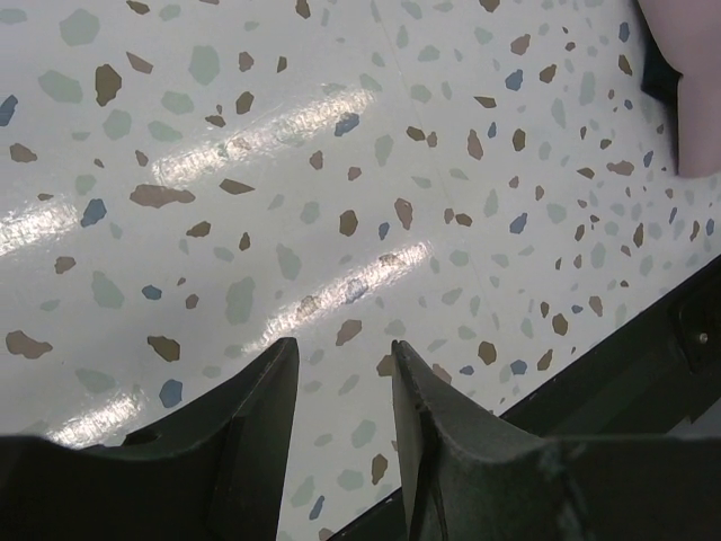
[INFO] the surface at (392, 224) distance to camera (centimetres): 28
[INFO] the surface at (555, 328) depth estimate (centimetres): 34
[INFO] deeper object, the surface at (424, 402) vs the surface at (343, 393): surface at (343, 393)
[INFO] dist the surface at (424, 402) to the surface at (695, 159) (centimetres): 39
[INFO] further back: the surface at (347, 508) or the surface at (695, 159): surface at (695, 159)
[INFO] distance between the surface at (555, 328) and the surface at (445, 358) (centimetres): 10
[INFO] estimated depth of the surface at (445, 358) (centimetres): 31
